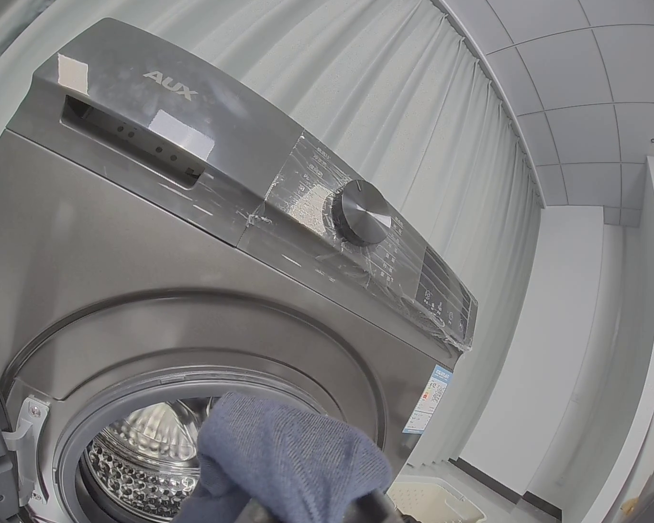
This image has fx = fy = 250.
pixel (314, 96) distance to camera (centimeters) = 84
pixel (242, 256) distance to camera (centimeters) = 18
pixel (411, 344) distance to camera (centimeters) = 28
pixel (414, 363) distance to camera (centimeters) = 29
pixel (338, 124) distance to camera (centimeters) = 89
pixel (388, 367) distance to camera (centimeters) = 26
